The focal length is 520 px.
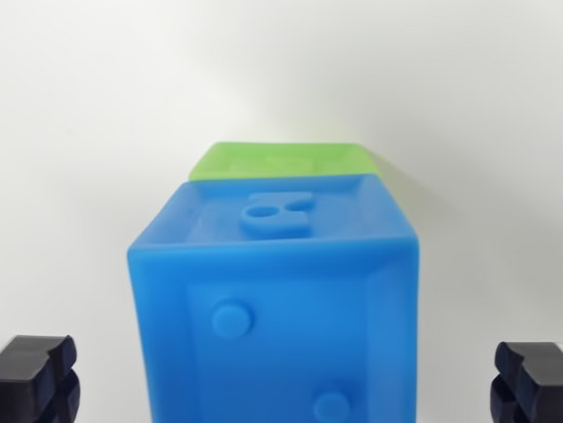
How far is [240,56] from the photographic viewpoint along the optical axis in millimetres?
184

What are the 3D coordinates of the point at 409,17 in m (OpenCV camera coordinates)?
(0.043, -0.066, 0.179)

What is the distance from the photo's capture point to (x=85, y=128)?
192 mm

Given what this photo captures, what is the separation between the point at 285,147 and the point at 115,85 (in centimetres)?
6.4

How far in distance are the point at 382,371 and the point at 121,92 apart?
0.136m

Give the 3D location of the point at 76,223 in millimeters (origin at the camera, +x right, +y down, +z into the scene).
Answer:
(-78, 5, 203)

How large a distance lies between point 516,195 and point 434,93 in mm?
50

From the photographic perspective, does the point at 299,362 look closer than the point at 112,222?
Yes

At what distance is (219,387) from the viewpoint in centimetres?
10.4

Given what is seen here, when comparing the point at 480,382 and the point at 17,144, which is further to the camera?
the point at 480,382

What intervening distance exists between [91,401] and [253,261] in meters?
0.165

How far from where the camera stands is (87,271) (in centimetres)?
20.8

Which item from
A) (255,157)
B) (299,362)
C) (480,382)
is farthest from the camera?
(480,382)

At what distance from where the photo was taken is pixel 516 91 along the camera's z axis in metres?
0.185

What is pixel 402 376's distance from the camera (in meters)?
0.103

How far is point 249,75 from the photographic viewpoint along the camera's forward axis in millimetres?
186

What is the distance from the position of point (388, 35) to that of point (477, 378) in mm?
143

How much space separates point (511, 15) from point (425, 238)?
0.275ft

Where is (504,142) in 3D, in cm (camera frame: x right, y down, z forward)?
(8.1, -2.5, 19.0)

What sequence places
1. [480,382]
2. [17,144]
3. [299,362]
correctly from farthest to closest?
1. [480,382]
2. [17,144]
3. [299,362]

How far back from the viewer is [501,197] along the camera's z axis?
0.643ft

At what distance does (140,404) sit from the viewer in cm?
22.5

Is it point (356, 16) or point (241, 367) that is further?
point (356, 16)
